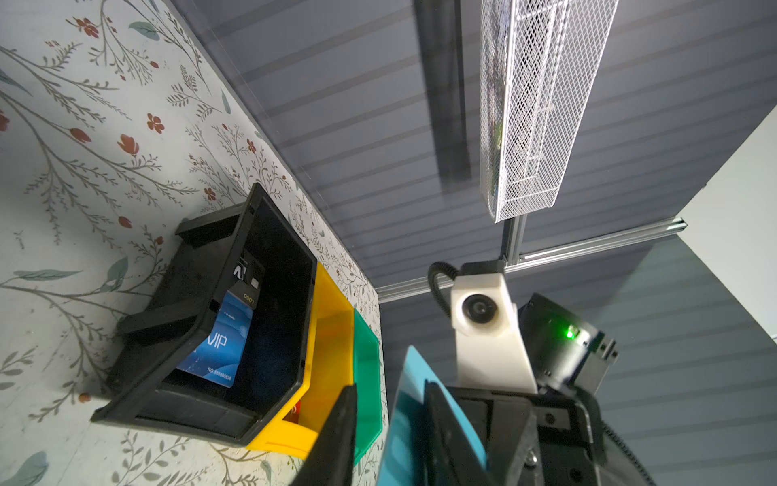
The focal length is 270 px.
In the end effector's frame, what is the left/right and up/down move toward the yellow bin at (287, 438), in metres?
0.100 metres to the left, 0.198 metres down
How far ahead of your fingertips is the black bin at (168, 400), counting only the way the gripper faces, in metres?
0.050 metres
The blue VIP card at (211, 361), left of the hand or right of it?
left
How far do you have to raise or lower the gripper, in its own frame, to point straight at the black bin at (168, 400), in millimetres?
74 millimetres down
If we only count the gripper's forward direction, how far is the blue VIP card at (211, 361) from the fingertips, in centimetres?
10.1 centimetres
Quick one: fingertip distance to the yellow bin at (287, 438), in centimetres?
24.2 centimetres
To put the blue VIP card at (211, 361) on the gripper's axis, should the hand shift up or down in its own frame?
down
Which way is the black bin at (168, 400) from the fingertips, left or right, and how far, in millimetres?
140 millimetres to the left
